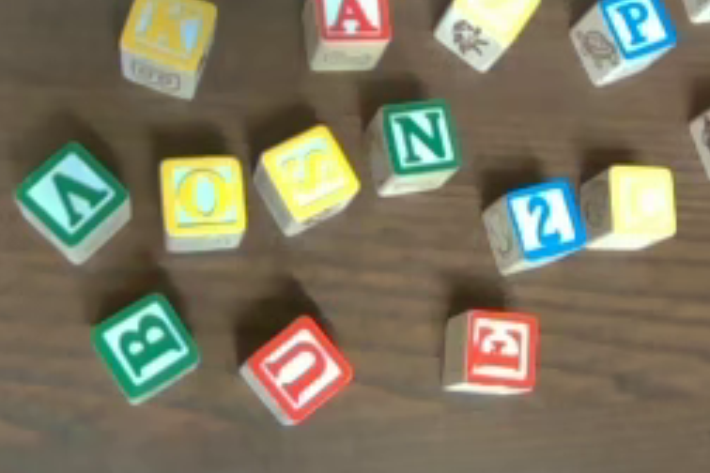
- how wide the cube at 74,198 is?
- 1.3 inches
- Can you tell how far the cube at 74,198 is from the camera?
- 13.1 inches
